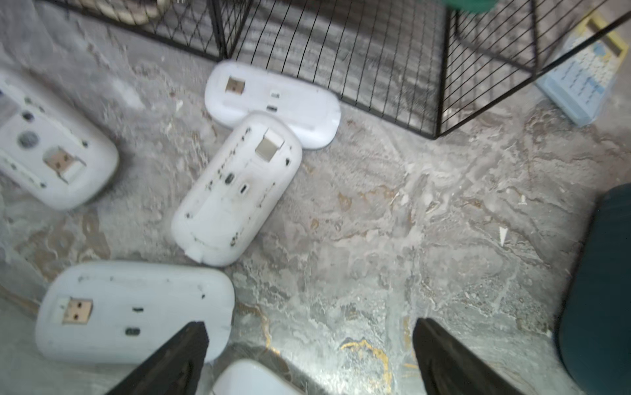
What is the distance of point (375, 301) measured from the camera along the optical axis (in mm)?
183

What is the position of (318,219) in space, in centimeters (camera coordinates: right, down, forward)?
(0.7, 1.4, 18.8)

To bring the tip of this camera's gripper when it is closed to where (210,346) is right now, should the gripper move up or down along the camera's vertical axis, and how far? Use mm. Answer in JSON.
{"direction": "down", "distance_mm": 33}

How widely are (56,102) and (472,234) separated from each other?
347 mm

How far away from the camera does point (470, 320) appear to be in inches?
7.70

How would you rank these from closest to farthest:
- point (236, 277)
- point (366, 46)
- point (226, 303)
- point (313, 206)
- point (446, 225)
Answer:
point (226, 303) → point (236, 277) → point (313, 206) → point (446, 225) → point (366, 46)

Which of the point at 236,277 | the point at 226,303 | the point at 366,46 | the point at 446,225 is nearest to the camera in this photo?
the point at 226,303

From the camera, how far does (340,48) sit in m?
0.224

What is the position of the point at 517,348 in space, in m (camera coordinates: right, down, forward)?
(0.187, 0.124, 0.199)

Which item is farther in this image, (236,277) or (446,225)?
(446,225)

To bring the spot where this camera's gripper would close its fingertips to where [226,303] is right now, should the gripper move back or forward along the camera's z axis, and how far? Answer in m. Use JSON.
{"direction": "forward", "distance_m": 0.047}

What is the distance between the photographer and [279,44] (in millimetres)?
212

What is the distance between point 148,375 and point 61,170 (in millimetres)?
152

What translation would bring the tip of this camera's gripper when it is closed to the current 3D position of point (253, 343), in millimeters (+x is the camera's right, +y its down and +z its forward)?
(-42, 47, 67)

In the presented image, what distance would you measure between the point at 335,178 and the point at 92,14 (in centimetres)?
24.0

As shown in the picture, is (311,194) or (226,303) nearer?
(226,303)

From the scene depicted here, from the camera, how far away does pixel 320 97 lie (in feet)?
0.595

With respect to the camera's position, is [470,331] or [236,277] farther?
[470,331]

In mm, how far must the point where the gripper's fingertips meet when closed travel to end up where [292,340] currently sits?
87

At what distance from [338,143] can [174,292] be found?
0.166m

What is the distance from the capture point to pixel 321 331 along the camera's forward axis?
0.563ft

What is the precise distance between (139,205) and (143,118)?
6.7 centimetres

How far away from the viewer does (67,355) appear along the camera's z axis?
4.89 inches

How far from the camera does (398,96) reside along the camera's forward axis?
8.85 inches

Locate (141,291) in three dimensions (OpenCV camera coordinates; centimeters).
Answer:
(-10.3, 5.1, 13.5)

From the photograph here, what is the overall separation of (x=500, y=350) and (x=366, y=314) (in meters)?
0.129

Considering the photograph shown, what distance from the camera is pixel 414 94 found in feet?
0.750
